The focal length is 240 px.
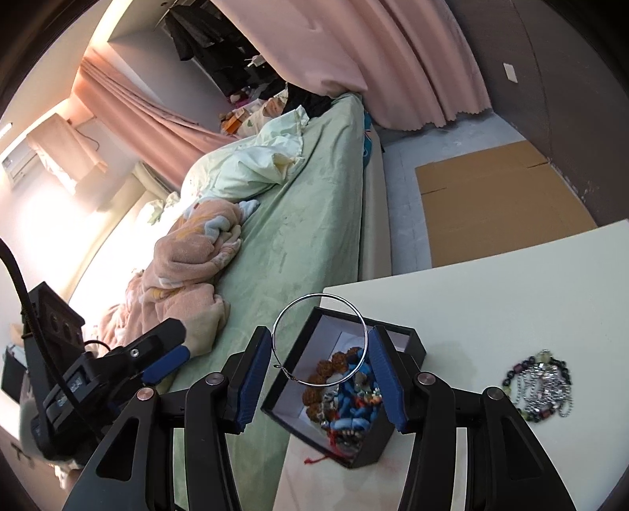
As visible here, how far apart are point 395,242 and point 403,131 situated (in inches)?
37.34

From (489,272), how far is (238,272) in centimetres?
45.0

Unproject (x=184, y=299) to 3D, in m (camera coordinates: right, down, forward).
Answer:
(-0.247, 0.080, 0.410)

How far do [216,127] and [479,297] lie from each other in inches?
88.85

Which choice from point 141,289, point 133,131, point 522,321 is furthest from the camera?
point 133,131

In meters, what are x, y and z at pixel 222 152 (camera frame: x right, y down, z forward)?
(-0.595, -0.674, 1.404)

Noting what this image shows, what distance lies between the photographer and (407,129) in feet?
4.333

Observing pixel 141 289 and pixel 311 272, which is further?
pixel 141 289

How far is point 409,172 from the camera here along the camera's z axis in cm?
114.4

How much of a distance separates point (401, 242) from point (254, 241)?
58.4 cm

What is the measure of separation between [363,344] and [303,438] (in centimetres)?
11.7

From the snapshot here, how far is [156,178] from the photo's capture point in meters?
1.928

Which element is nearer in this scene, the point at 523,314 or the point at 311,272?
the point at 523,314

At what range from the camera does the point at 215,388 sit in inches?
2.60

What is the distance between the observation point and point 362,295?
28.5cm

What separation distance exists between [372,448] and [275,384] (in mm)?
105

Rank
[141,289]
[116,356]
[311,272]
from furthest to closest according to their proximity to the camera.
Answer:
1. [141,289]
2. [311,272]
3. [116,356]

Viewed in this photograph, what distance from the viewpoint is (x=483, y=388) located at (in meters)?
0.144

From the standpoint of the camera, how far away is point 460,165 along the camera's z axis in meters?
0.952

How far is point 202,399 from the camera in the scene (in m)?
0.059

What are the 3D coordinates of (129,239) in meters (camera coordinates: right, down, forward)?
(-1.565, -0.162, 1.635)

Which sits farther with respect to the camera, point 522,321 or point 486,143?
point 486,143

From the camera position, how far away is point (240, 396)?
6.6 centimetres
